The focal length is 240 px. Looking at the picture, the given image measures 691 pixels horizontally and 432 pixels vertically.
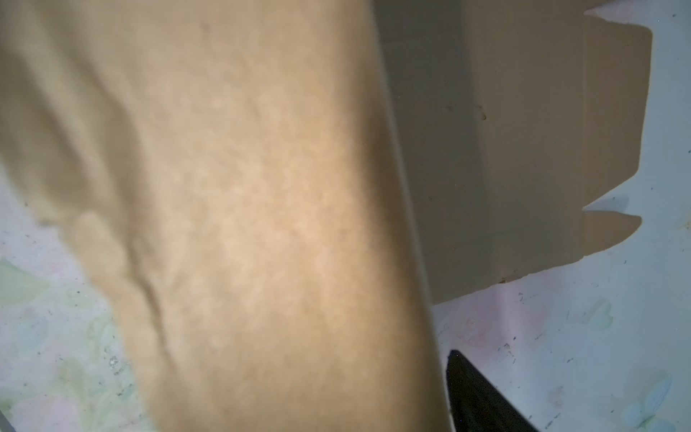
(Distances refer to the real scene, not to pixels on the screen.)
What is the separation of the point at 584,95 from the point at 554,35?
0.187ft

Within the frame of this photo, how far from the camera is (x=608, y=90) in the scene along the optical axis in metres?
0.22

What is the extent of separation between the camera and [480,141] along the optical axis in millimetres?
211

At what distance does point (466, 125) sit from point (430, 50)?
62mm

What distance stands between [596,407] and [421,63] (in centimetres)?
43.4

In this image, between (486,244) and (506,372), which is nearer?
(486,244)

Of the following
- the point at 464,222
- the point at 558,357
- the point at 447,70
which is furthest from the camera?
the point at 558,357

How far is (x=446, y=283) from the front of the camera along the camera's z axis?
232 millimetres

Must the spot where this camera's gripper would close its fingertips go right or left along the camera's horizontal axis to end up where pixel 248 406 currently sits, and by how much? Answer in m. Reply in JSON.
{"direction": "left", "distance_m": 0.032}

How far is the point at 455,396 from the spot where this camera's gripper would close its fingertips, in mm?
38

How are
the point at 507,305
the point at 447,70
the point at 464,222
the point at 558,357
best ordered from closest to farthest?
1. the point at 447,70
2. the point at 464,222
3. the point at 507,305
4. the point at 558,357

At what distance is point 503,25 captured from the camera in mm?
195

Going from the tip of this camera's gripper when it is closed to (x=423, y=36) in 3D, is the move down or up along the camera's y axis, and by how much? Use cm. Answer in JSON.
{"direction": "up", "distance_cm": 18.7}

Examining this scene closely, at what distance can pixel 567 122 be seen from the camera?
0.724 feet

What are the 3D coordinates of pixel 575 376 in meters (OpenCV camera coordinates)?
(0.266, 0.167, 0.289)

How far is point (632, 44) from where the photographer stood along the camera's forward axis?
0.674 feet

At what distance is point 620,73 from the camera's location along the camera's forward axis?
21.2cm

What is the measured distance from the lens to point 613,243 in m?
0.24

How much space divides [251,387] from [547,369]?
34.0 centimetres

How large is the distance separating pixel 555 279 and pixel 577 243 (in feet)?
0.13

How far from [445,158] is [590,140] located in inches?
5.67

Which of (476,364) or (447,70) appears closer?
(447,70)

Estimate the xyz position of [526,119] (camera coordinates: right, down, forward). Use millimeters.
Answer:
(153, -87, 214)

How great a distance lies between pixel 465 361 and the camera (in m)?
0.09

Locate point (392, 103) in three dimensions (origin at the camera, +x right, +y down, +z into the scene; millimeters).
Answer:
(32, -90, 192)

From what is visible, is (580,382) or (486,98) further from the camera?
(580,382)

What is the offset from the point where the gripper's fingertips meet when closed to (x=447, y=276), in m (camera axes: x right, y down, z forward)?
(0.092, -0.006, 0.137)
